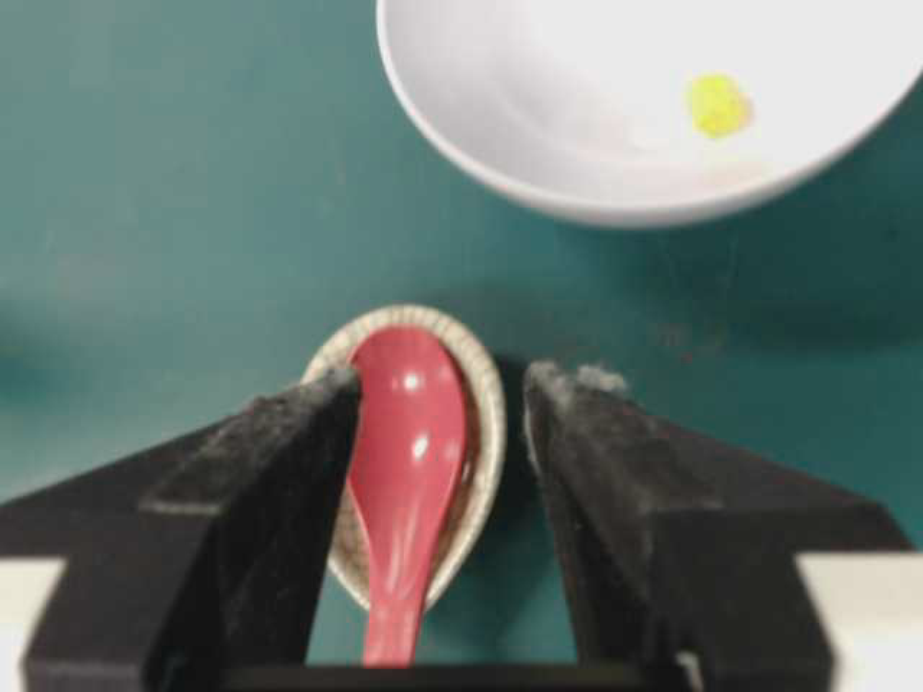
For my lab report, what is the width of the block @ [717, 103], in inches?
0.7 in
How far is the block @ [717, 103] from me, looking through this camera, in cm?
28.5 cm
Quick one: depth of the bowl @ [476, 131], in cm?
27.2 cm
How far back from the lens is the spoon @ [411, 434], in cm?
26.3 cm
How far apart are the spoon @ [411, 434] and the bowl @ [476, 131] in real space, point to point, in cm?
8.9 cm
